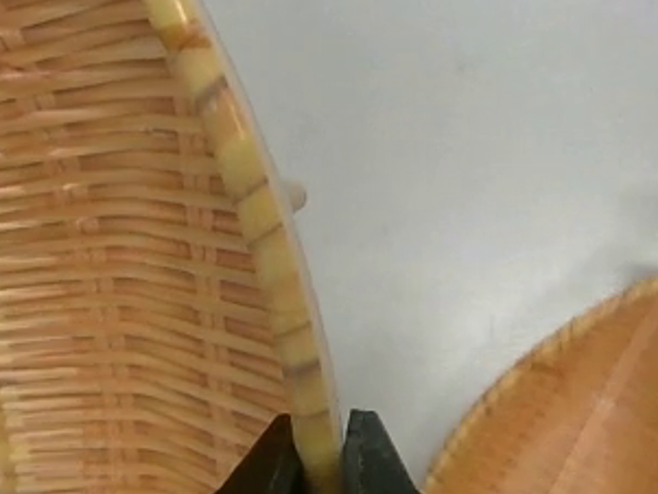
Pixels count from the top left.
Prompt: Please determine whether pixel [536, 230] is closer to the camera than pixel [388, 484]. Yes or no?
Response: no

Prompt: I want to know how far pixel [506, 213] is from pixel [287, 269]. I need it in millimetres.
Response: 313 mm

Prompt: If I drew a straight line from pixel [388, 484] to pixel [532, 438], how long would it be? I need it in millimetres.
Response: 293 mm

Prompt: closer one? pixel [503, 440] / pixel [287, 269]
Response: pixel [287, 269]

Prompt: Given pixel [302, 453] and pixel [506, 213], return the one closer to the camera.
Response: pixel [302, 453]

Prompt: distance from camera to pixel [532, 438]? I need it in millimetres.
Response: 379 mm

Prompt: How far is pixel [536, 230] to pixel [503, 440]? I need it in millimetres.
Response: 104 mm

